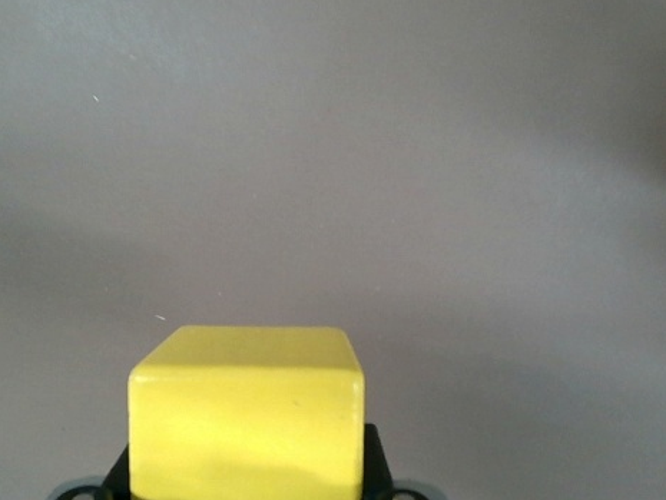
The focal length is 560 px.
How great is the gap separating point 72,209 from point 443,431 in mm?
281

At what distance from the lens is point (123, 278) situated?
1.150ft

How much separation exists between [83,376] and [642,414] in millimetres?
369

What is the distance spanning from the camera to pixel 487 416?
1.213 ft

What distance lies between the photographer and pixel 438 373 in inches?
14.35

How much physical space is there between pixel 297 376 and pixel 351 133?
24.1 cm

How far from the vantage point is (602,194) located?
0.348m

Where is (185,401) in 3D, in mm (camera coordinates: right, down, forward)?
(-32, 33, 118)

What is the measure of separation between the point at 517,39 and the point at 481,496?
295 mm

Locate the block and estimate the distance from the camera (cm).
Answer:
(245, 429), 11.9 cm

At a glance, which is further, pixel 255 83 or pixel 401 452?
pixel 401 452

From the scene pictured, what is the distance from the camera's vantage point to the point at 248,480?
0.119 m

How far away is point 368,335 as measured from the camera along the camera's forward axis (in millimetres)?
359

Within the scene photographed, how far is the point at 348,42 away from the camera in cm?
33.1

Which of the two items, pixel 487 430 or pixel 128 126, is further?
pixel 487 430

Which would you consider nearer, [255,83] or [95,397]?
[255,83]

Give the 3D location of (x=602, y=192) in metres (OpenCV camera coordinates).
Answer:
(0.164, -0.035, 0.348)

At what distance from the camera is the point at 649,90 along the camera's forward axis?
0.339 metres
